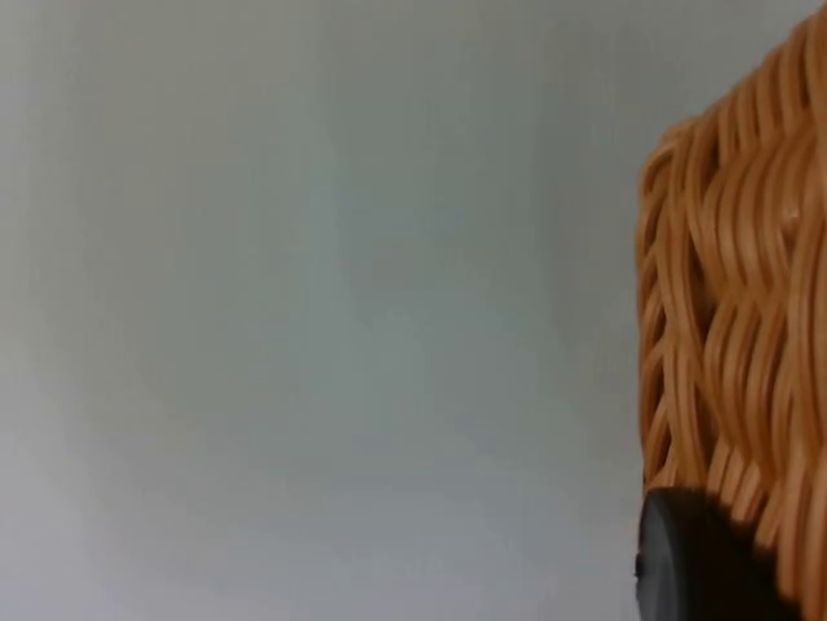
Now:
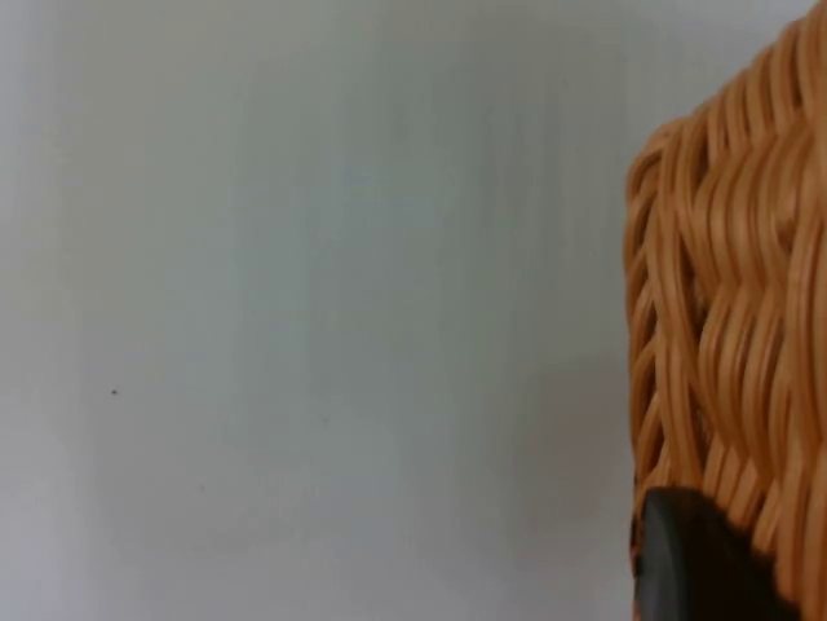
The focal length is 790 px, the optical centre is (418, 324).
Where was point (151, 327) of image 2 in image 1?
[207, 518]
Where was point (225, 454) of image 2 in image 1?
[280, 603]
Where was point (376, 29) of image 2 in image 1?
[357, 232]
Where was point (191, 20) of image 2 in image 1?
[202, 271]
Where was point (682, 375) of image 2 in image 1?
moved
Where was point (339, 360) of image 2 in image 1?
[364, 508]
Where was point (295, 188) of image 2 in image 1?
[306, 379]
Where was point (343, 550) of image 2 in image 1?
out of view
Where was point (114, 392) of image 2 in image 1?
[185, 573]
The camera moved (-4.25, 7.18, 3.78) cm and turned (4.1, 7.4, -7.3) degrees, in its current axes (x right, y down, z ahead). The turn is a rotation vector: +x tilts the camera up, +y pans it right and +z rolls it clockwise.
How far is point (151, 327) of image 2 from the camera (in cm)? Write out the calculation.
In image 1: (207, 518)
Lens distortion: small
Corrected for the turn = (207, 518) rotated by (-4.1, -7.4, 7.3) degrees = (59, 552)
Parallax in y = 552 - 327 = 225 px
Pixels from centre = 552 - 324 = 228 px
Depth = (focal length · move down - pixels from centre · move ahead) / parallax = (790 · 7.18 - 228 · 3.78) / 225 = (5672.2 - 861.84) / 225 = 4810.36 / 225 = 21.4 cm
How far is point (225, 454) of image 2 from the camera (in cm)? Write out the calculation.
In image 1: (280, 603)
Lens distortion: small
Corrected for the turn = (280, 603) rotated by (-4.1, -7.4, 7.3) degrees = (126, 651)
Parallax in y = 651 - 454 = 197 px
Pixels from centre = 651 - 324 = 327 px
Depth = (focal length · move down - pixels from centre · move ahead) / parallax = (790 · 7.18 - 327 · 3.78) / 197 = (5672.2 - 1236.06) / 197 = 4436.14 / 197 = 22.5 cm
